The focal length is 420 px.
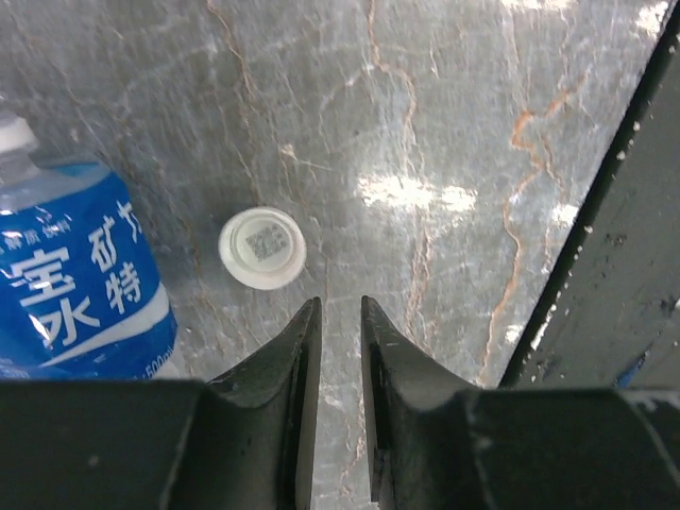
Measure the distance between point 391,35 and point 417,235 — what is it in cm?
7.5

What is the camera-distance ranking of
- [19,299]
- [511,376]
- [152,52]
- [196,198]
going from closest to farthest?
[19,299]
[152,52]
[196,198]
[511,376]

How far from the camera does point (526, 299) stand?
0.194 meters

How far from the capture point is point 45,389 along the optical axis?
0.112 ft

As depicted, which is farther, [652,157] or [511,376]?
[511,376]

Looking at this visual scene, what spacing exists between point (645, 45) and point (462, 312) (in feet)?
0.408

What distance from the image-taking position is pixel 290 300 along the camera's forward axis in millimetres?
182

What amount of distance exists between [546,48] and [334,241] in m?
0.105

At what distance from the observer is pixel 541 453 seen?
1.33 inches

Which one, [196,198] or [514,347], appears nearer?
[196,198]

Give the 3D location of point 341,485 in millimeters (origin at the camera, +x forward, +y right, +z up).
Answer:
(242, -3, -134)

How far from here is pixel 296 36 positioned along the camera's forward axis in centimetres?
13.7

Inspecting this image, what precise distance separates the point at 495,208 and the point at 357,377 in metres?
0.103

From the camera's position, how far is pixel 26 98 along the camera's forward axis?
0.448 ft

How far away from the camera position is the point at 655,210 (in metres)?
0.178

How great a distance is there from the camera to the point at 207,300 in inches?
6.99

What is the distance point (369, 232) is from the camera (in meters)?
0.171

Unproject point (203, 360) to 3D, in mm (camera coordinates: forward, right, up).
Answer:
(192, -66, -48)

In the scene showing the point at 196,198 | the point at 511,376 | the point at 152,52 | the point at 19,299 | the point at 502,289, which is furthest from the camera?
the point at 511,376

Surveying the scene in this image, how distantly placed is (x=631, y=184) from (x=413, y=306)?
0.105 meters

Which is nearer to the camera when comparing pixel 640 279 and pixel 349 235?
pixel 349 235

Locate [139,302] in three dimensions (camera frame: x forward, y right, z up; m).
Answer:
(0.129, -0.065, -0.014)

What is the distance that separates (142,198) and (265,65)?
0.067 meters
